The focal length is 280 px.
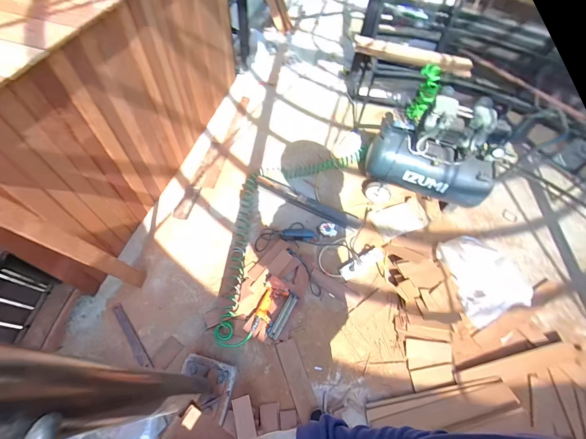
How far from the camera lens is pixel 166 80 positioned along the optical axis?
137.8 centimetres

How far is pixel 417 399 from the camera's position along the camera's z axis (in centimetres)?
115.0

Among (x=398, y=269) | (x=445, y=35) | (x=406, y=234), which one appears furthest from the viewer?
(x=445, y=35)

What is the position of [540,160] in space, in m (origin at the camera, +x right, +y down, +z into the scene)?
(1.765, -0.418, 1.967)

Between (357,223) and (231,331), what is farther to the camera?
(357,223)

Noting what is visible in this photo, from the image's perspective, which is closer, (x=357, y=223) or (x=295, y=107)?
(x=357, y=223)

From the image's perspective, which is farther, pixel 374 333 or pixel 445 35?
pixel 445 35

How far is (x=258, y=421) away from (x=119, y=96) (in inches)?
54.06

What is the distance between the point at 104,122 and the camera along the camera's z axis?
3.451ft

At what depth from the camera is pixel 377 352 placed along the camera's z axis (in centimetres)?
122.7

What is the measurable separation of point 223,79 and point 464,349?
220.8 cm

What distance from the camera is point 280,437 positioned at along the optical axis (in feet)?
1.601

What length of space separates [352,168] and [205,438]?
1.625 metres

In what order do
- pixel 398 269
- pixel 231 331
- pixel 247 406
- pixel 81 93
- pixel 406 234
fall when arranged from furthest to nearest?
pixel 406 234
pixel 398 269
pixel 231 331
pixel 247 406
pixel 81 93

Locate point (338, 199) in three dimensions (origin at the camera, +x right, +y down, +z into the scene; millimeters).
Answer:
(279, -120, 1688)

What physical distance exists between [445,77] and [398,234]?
114.9cm

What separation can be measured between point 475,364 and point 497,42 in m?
2.311

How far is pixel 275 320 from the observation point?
3.925ft

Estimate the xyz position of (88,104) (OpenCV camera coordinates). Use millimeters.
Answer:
(-716, -402, 969)

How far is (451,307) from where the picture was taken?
4.168 ft

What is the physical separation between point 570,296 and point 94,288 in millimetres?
2318

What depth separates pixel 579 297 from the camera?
1390 mm

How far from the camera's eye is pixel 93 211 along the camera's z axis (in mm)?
1124
